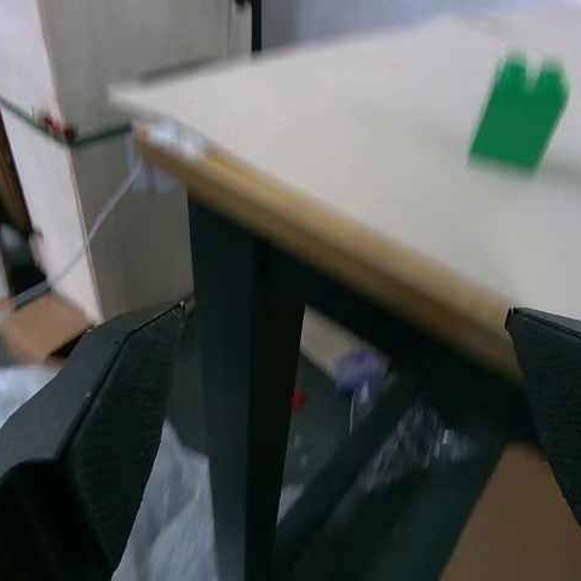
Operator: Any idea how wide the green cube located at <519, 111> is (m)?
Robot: 0.033 metres
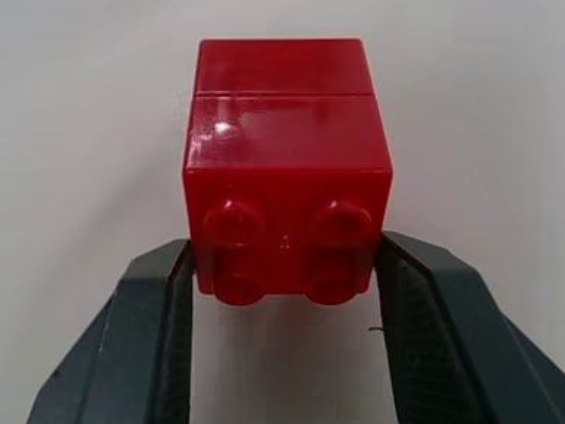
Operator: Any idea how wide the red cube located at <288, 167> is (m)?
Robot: 0.032 metres
